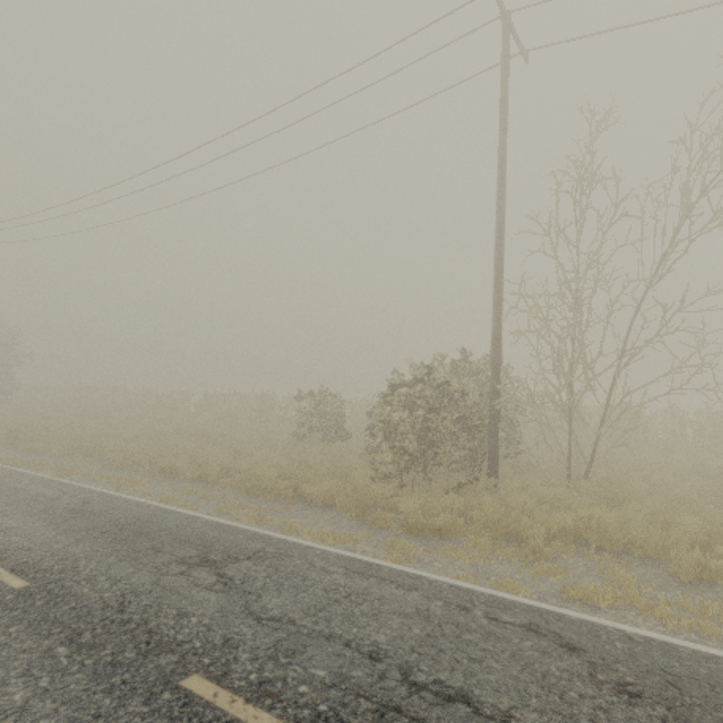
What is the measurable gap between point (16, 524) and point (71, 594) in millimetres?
3923

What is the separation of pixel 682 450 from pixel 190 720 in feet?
62.9

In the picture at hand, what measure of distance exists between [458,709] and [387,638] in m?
1.28

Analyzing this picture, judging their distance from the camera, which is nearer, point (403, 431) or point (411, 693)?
point (411, 693)

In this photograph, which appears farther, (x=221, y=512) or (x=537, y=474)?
(x=537, y=474)

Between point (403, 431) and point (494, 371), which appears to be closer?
point (403, 431)

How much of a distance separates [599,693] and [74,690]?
4733mm

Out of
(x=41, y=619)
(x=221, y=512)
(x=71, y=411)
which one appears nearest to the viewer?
(x=41, y=619)

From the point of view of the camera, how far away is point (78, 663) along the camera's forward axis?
190 inches

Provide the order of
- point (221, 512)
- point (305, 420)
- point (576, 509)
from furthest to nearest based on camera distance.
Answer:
point (305, 420) → point (221, 512) → point (576, 509)

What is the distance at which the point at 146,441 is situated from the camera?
19.8 metres

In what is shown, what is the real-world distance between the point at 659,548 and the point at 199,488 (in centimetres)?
1040

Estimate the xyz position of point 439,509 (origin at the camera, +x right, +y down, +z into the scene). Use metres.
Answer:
(1.62, 3.09, 10.20)

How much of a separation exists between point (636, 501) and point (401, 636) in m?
8.28

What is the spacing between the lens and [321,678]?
457 centimetres

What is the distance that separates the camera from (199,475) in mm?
14114

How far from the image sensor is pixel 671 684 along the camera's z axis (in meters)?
4.51

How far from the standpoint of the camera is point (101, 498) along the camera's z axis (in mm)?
11437

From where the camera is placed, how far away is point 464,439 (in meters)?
12.4

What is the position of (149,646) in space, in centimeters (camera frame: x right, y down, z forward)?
(-220, 299, 512)

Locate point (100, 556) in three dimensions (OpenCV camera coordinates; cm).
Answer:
(-401, 304, 767)
